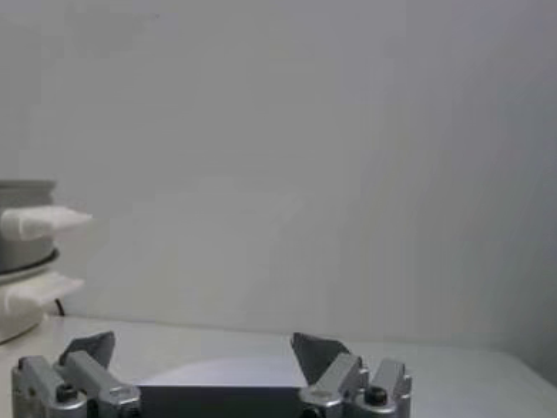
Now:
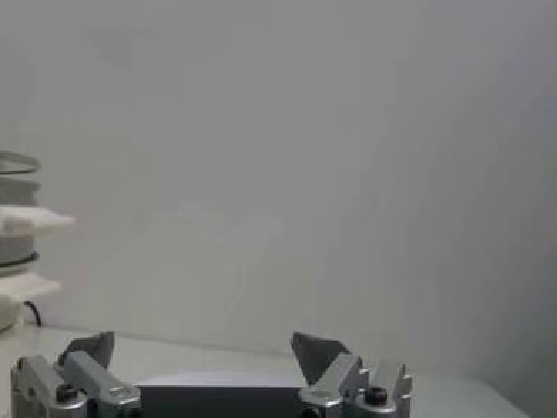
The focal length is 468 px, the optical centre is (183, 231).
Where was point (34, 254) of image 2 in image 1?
[55, 251]
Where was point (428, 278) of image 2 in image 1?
[448, 252]
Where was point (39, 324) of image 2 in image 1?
[62, 314]
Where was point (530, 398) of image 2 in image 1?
[556, 367]
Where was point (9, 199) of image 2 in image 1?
[27, 201]
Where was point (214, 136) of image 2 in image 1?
[225, 118]
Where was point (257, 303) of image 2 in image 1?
[276, 284]
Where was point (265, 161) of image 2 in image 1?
[278, 142]
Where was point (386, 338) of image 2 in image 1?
[408, 313]
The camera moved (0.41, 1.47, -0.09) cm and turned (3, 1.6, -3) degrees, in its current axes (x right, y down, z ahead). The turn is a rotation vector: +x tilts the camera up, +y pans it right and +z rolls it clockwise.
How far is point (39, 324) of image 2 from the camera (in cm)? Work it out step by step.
Same point in image 1: (62, 314)
Lens distortion: small
With the camera's turn undone = (62, 314) rotated by (-3, -1.6, 3) degrees = (42, 333)
Shift in y = 333 − 324 = 9 px, too small to triangulate
Depth ≈ 74.0 cm
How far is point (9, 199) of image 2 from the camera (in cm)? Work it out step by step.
Same point in image 1: (27, 201)
Lens distortion: small
With the camera's turn undone = (27, 201) rotated by (-3, -1.6, 3) degrees = (14, 217)
Shift in y = 217 − 199 = 18 px
Pixels from centre = 217 − 231 = -14 px
Depth = (focal length × move down − pixels from centre × move ahead) / shift = (468 × 1.47 − (-14) × (-0.09)) / 18 = (687.96 − 1.26) / 18 = 686.7 / 18 = 38.2 cm
